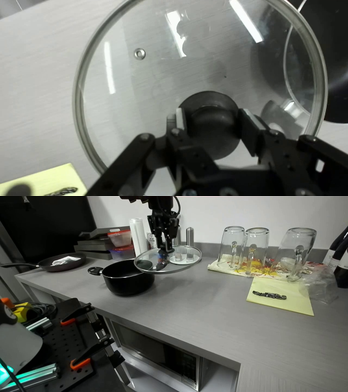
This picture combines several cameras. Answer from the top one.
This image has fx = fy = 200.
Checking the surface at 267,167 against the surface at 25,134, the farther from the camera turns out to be the surface at 25,134.
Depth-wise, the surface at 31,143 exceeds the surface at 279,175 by 345 millimetres.
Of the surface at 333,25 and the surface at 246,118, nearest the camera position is the surface at 246,118.
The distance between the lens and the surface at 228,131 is 152 millimetres.
